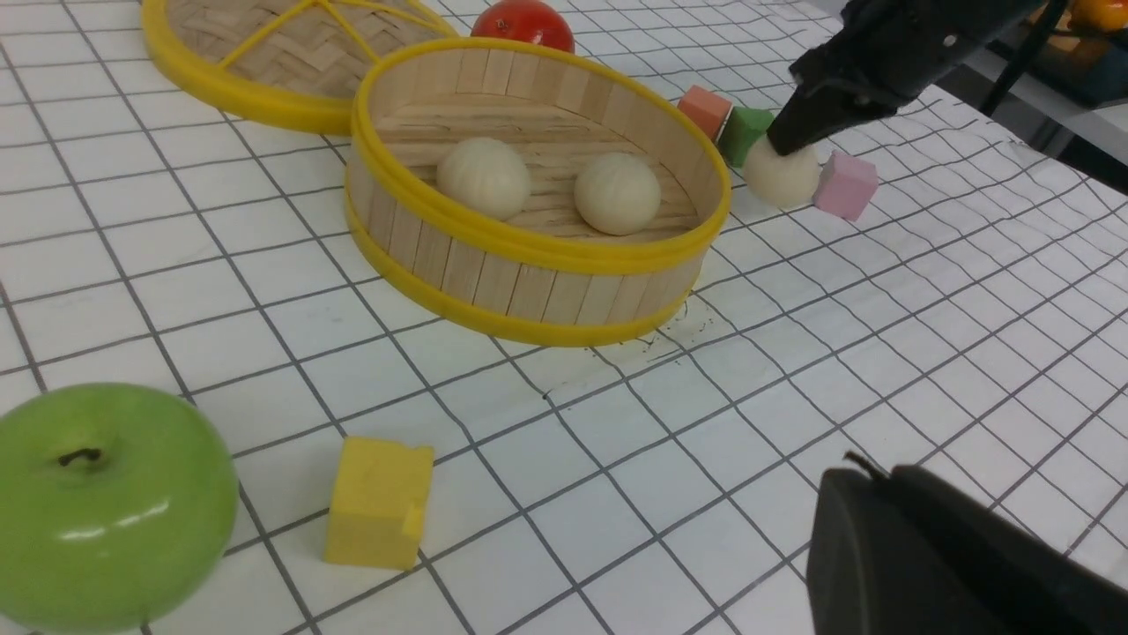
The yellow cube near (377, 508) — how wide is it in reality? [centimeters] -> About 3.4 centimeters across.
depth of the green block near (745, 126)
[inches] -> It's about 24.0 inches away.
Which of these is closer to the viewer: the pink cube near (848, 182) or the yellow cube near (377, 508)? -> The yellow cube, by the look of it.
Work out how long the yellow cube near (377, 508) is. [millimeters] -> It's 47 millimeters long.
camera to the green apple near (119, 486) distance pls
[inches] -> The green apple near (119, 486) sits about 9.2 inches away.
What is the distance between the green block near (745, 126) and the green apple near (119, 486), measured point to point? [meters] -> Roughly 0.502 meters in a straight line.
